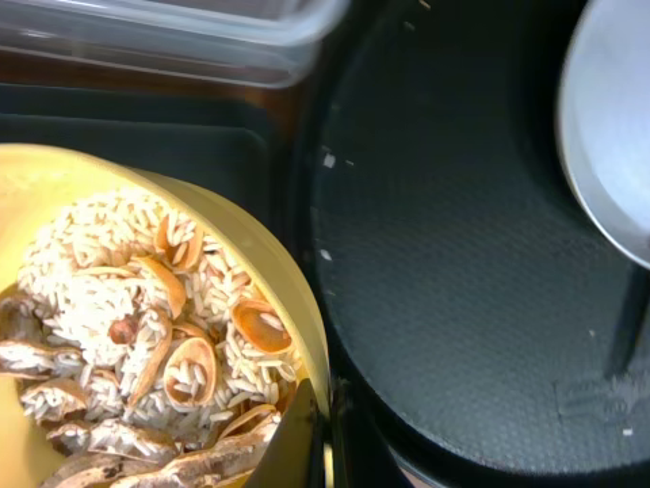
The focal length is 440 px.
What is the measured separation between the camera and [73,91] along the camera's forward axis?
22.0cm

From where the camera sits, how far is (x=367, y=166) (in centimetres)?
23.4

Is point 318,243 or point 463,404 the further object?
point 463,404

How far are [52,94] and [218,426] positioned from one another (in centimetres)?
19.0

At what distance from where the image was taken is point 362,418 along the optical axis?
0.242 feet

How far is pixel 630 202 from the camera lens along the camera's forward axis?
0.239 m

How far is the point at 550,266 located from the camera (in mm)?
248

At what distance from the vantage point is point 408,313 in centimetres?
25.0

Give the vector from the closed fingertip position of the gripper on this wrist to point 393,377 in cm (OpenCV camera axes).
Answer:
(3.9, 4.4, 16.1)

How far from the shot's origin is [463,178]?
237 mm

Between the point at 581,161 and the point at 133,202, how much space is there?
22.5 cm

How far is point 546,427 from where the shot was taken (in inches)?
10.47

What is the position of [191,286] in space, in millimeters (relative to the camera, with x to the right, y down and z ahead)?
(-38, 12, 125)

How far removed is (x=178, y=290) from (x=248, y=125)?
0.125 m

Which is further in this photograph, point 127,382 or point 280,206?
point 280,206

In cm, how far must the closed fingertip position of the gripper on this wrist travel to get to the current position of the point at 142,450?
6.4

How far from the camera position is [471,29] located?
0.224 m

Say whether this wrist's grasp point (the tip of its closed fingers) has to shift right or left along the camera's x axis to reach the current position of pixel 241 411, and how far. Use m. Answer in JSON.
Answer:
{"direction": "left", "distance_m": 0.024}

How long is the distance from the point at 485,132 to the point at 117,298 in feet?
0.641

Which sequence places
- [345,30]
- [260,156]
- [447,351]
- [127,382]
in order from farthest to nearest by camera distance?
[447,351], [260,156], [345,30], [127,382]

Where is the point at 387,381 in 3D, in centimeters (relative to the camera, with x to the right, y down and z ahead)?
(3.7, 8.0, 25.6)

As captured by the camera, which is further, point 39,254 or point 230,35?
point 230,35

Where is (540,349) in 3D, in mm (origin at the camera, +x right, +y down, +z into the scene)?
(128, 62, 256)

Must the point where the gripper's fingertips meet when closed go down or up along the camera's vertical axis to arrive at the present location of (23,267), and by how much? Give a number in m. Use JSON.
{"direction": "up", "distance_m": 0.027}

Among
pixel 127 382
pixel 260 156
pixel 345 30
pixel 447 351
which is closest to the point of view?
pixel 127 382

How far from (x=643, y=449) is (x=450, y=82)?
25.7cm
